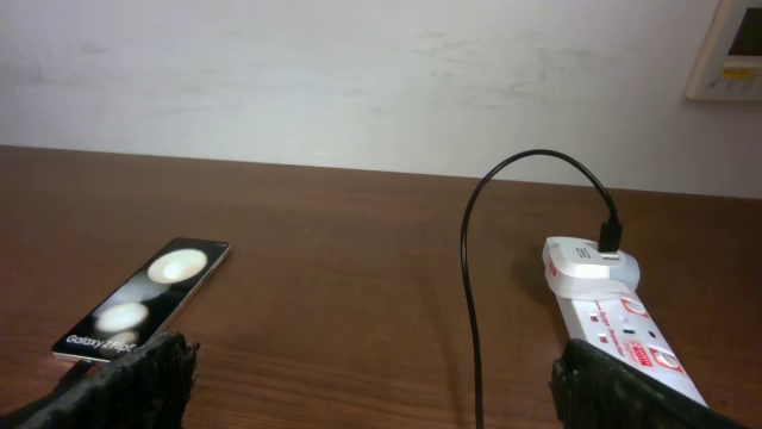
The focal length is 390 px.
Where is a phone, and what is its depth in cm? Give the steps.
Position in the image: (136, 311)
Opposite edges: (82, 359), (215, 242)
Apparent size = √((215 - 82)² + (359 - 242)²) = 177 px
Physical size ≈ 16.3 cm
Distance from the camera = focal length · physical size / apparent size = 390 · 16.3 / 177 = 35.9 cm
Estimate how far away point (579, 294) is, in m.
0.326
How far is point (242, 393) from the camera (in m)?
0.275
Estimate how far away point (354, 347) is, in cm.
31.4
